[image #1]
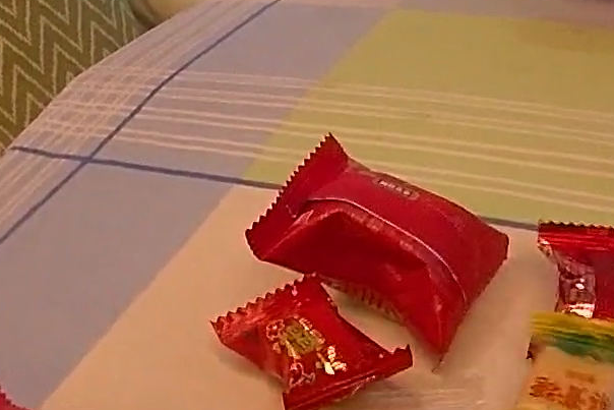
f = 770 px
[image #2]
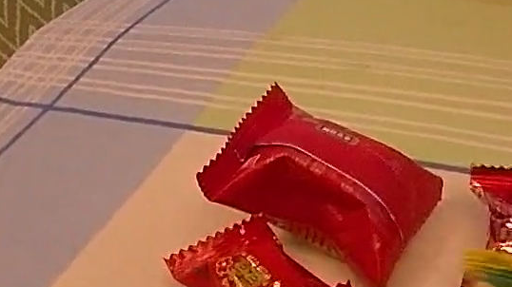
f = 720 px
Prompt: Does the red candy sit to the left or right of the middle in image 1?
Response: right

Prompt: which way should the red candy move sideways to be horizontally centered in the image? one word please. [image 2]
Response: left

